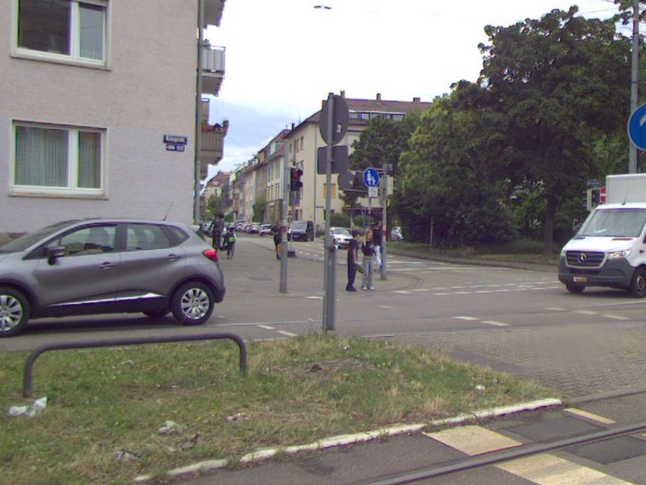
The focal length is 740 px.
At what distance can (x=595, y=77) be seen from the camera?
1205 inches

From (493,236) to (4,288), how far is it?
3387cm

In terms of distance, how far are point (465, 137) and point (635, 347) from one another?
86.5 ft

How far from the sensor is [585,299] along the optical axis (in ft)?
48.7

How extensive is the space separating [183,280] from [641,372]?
261 inches

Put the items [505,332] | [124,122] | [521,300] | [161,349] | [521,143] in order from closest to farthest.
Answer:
[161,349]
[505,332]
[521,300]
[124,122]
[521,143]

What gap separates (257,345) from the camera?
854 cm

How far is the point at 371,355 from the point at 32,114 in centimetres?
1192

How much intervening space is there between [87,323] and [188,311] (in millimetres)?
1913

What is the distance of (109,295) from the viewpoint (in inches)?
422

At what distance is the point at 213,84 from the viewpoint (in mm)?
31481

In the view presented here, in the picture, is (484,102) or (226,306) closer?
(226,306)

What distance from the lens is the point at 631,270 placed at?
667 inches

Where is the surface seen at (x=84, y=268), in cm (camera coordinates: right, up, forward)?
(-325, -34, 1050)

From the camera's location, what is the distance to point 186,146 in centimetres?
1864

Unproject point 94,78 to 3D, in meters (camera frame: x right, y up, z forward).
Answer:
(-5.19, 3.61, 17.45)

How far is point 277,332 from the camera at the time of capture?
9.27 m

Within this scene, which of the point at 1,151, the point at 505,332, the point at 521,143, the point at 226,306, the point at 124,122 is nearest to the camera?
the point at 505,332

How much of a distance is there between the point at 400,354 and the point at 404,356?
0.11m

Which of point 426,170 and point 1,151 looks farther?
point 426,170

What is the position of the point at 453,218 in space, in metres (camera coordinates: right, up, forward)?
(7.36, 1.29, 41.40)

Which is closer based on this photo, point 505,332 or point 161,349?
point 161,349

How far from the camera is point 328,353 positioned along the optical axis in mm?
8265
